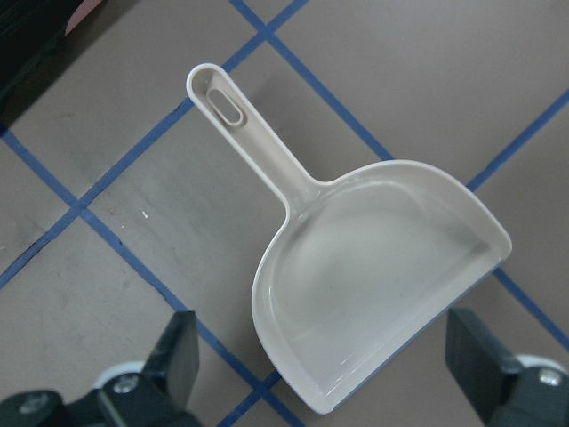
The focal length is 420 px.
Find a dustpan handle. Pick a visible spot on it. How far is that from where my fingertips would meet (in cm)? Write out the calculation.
Where the fingertips would meet: pixel (321, 313), depth ~ 15.9 cm
Dustpan handle: pixel (279, 178), depth ~ 35.2 cm
Ahead = object depth - fingertip depth = 35.2 - 15.9 = 19.3 cm
Right of the fingertips ~ -2.2 cm
Down from the fingertips ~ -6.7 cm
Distance = sqrt(ahead**2 + right**2 + down**2) = sqrt(19.3**2 + (-2.2)**2 + (-6.7)**2) = 20.5 cm
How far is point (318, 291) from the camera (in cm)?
38.6
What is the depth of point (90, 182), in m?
0.384
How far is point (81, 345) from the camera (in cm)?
38.5
